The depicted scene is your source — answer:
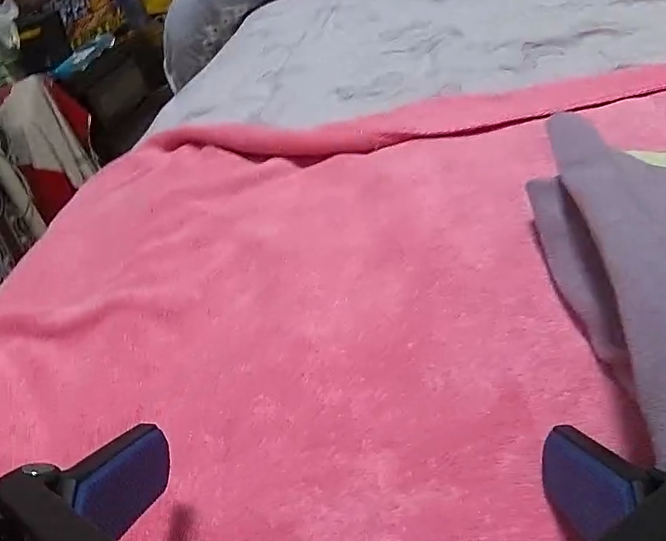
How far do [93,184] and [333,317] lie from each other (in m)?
0.27

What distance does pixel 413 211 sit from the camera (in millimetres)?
271

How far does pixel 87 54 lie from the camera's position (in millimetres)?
1502

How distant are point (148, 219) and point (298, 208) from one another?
0.08 m

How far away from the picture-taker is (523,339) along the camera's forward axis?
190 millimetres

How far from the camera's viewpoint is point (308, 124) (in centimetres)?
40.5

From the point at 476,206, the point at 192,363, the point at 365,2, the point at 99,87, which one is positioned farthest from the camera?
the point at 99,87

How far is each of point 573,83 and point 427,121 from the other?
0.10m

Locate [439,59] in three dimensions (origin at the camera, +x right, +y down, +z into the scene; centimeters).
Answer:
(8.0, -16.2, 45.0)

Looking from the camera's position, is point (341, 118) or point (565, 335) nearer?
point (565, 335)

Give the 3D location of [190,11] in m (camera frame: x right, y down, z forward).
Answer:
(-0.214, -0.384, 0.849)

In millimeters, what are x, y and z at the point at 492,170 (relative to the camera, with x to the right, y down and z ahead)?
(75, -47, 283)

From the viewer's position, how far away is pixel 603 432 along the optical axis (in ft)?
0.49

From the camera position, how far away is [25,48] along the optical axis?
139.7 cm

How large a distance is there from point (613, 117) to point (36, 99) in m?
1.44

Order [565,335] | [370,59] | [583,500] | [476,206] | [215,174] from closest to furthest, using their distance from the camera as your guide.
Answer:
[583,500], [565,335], [476,206], [215,174], [370,59]

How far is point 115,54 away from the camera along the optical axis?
5.372ft

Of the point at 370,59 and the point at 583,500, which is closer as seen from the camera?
the point at 583,500

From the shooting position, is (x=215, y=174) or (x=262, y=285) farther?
(x=215, y=174)

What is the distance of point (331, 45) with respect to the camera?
0.56m

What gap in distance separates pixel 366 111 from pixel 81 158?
1.30 meters

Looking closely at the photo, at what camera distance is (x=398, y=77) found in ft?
1.45

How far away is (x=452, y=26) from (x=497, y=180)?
0.985ft
